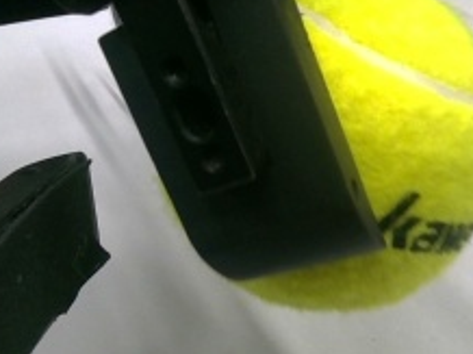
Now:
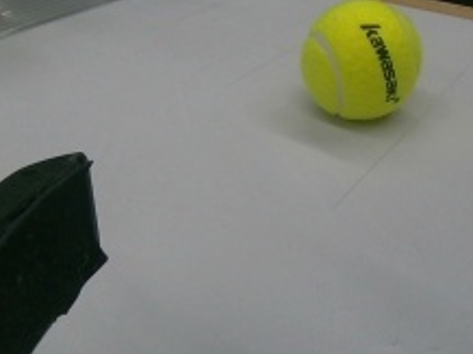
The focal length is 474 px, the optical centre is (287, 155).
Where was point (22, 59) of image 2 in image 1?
hidden
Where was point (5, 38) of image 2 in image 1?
hidden
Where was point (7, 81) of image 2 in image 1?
hidden
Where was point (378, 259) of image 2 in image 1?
out of view
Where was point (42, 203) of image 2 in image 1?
on the gripper
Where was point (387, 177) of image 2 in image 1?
out of view
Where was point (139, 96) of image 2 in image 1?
out of view
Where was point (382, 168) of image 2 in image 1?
out of view
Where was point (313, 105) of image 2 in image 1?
out of view
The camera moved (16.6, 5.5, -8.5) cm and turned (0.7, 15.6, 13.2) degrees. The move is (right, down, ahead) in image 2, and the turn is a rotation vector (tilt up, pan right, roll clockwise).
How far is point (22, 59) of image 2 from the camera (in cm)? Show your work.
In image 1: hidden, so can't triangulate
Estimated depth ≈ 34.4 cm
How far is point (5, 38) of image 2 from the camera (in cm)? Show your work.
In image 1: hidden, so can't triangulate
Estimated depth ≈ 37.7 cm
